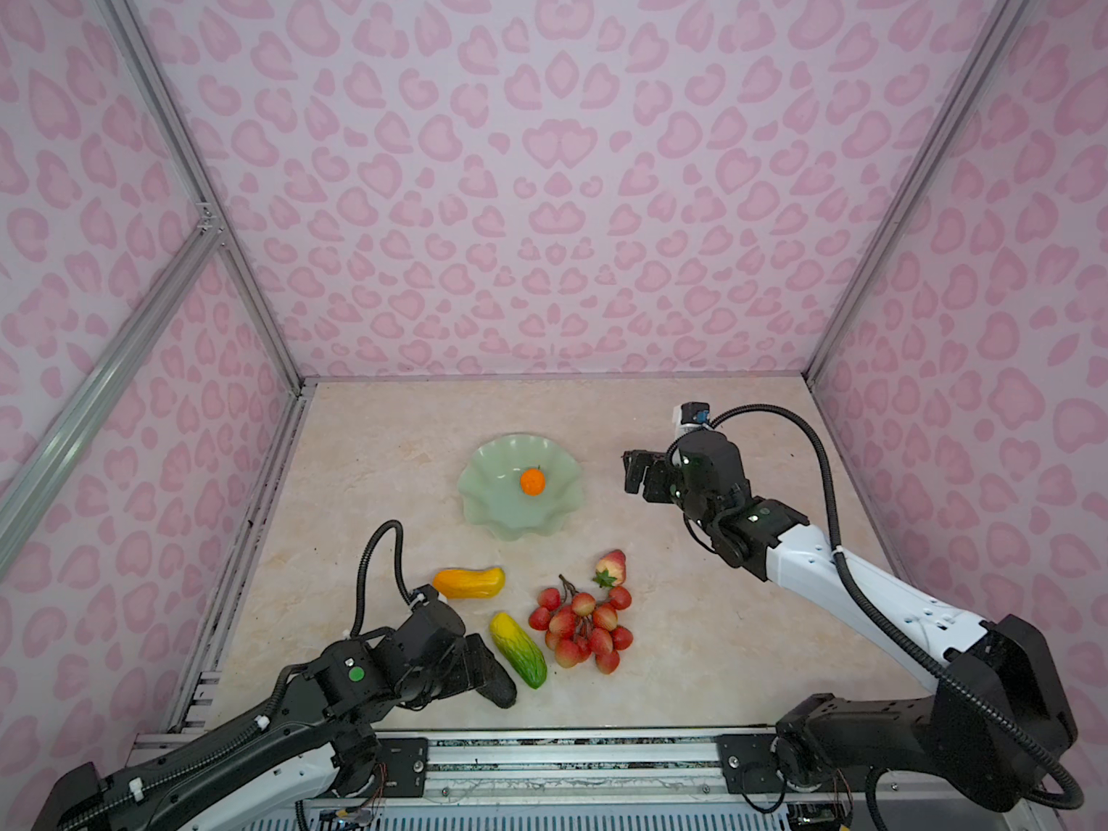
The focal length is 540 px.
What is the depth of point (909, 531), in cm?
98.6
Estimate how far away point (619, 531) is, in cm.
99.4
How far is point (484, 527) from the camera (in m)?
0.989
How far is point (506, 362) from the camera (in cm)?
123.6
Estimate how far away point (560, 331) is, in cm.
117.9
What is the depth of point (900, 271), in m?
0.995
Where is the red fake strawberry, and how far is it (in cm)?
(610, 568), 89.0 cm
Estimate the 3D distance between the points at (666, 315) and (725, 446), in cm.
59.0
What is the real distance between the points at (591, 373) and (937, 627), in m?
0.875
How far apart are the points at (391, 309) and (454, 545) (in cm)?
50.6
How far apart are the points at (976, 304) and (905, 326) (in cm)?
15.9
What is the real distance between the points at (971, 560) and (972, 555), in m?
0.008
